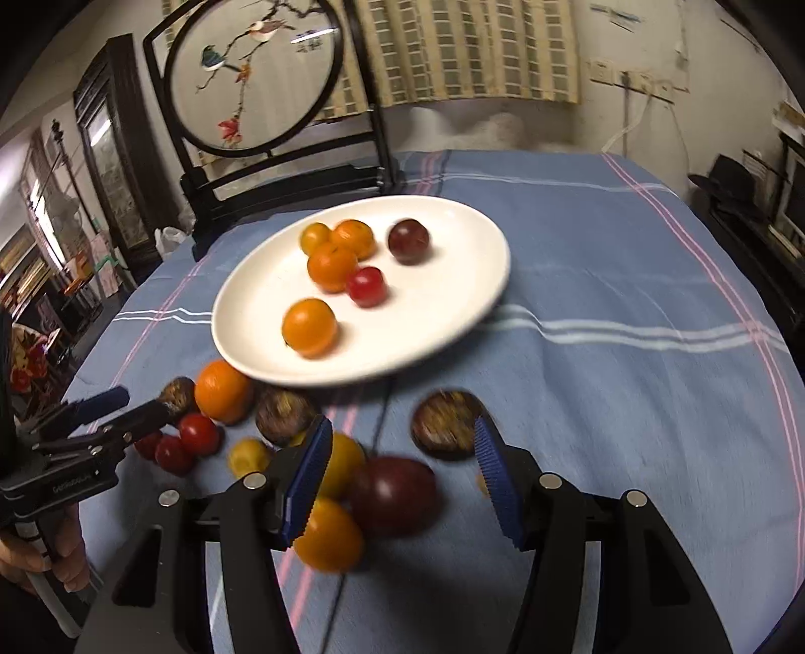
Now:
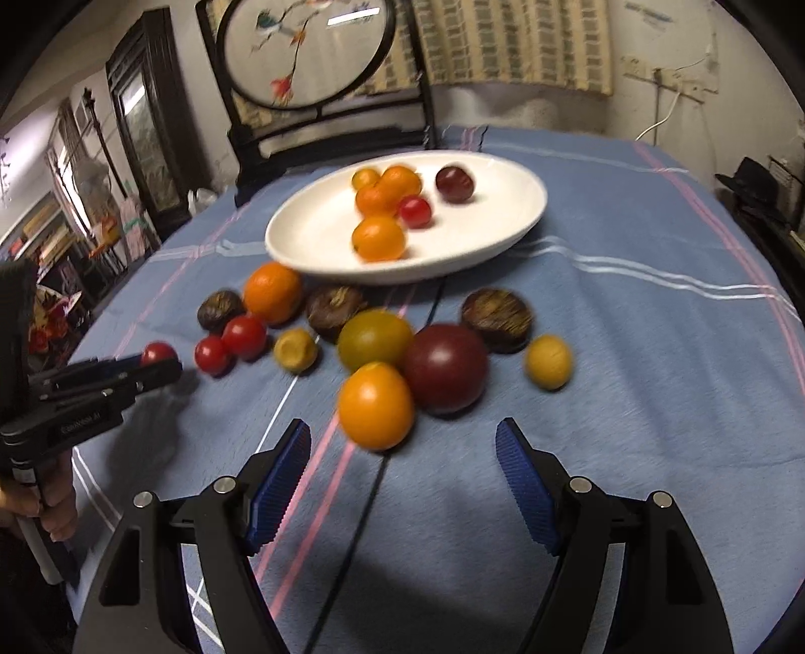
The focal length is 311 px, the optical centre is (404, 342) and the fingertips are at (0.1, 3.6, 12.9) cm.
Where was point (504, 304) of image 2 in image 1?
[457, 414]
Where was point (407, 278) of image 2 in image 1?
[354, 381]
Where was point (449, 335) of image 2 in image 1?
[394, 467]
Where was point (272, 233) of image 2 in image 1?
[219, 316]
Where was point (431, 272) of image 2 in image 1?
[379, 372]
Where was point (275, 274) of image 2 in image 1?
[223, 375]
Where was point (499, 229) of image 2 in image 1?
[456, 305]
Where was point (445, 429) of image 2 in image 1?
[398, 549]
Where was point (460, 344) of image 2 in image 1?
[405, 475]
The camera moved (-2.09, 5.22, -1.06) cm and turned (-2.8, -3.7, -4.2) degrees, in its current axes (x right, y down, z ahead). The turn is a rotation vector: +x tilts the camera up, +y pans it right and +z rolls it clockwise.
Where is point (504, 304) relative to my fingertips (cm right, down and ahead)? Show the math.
In image 1: (457, 414)
Lens distortion: small
Corrected for the turn = (457, 414) rotated by (2.8, 3.7, 4.2) degrees = (472, 403)
Parallax in y = 403 - 304 = 99 px
Pixels from centre = 403 - 342 = 61 px
Depth = (focal length · move down - pixels from centre · move ahead) / parallax = (311 · 5.22 - 61 · (-1.06)) / 99 = (1623.42 - (-64.66)) / 99 = 1688.08 / 99 = 17.1 cm
Right of the camera ≈ 5.7 cm
Down from the camera ≈ -2.2 cm
Offset = (right, down, depth) - fingertips = (5.7, -2.2, 17.1) - (0.1, 3.6, 12.9) = (5.6, -5.8, 4.2) cm
Would the fingertips close on that exact spot? no
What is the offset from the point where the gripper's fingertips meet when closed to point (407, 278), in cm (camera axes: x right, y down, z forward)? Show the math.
In image 1: (354, 381)
Lens distortion: small
Corrected for the turn = (354, 381) rotated by (2.8, 3.7, 4.2) degrees = (372, 362)
Parallax in y = 362 - 278 = 84 px
Pixels from centre = 362 - 342 = 20 px
Depth = (focal length · move down - pixels from centre · move ahead) / parallax = (311 · 5.22 - 20 · (-1.06)) / 84 = (1623.42 - (-21.2)) / 84 = 1644.62 / 84 = 19.6 cm
Right of the camera = (x - centre x) · depth / focal length = (407 - 404) · 19.6 / 311 = 0.2 cm
Down from the camera = (y - centre y) · depth / focal length = (278 - 342) · 19.6 / 311 = -4.0 cm
Offset = (right, down, depth) - fingertips = (0.2, -4.0, 19.6) - (0.1, 3.6, 12.9) = (0.1, -7.6, 6.7) cm
Would the fingertips close on that exact spot? no
